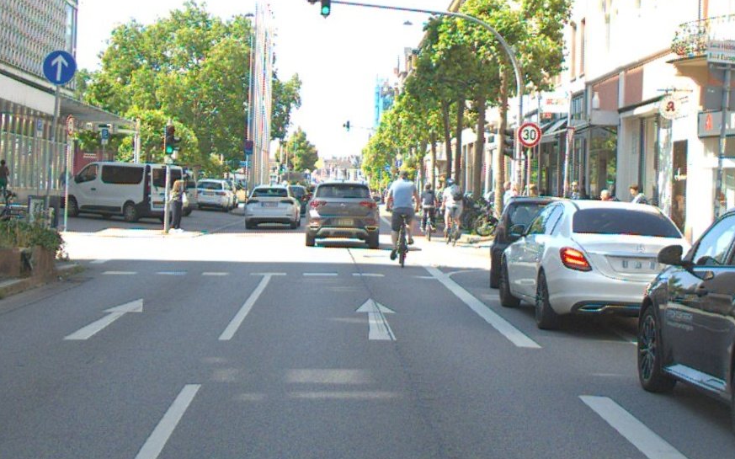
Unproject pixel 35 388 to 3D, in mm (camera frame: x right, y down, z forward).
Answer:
(-2446, 1115, 10063)

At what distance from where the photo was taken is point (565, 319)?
651 inches

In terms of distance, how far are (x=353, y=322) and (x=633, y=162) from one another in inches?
1328

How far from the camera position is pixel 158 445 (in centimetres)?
799

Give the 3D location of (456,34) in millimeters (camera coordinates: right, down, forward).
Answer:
(2768, -5757, 42089)

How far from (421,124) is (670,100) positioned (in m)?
38.9

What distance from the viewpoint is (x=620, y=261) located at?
1440cm

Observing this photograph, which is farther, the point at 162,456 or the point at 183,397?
the point at 183,397

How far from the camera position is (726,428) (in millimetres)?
9158

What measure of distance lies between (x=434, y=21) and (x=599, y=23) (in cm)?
1155

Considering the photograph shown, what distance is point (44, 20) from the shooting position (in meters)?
59.1

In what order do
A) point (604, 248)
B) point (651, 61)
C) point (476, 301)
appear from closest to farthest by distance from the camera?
point (604, 248) < point (476, 301) < point (651, 61)

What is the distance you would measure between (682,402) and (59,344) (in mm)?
5956

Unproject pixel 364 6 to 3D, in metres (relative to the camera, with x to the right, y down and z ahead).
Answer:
(-0.08, -5.91, 37.62)

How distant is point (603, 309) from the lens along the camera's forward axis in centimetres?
1456

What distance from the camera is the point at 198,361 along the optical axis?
11.7m

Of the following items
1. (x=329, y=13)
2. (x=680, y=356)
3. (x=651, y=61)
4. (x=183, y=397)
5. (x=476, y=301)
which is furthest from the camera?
(x=651, y=61)

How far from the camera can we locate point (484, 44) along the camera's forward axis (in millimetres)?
44827

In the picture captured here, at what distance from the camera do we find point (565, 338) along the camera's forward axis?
1429cm

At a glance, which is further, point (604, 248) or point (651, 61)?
point (651, 61)

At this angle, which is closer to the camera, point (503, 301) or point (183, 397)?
point (183, 397)

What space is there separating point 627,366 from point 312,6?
87.1 ft

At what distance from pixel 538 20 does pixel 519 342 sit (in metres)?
27.8
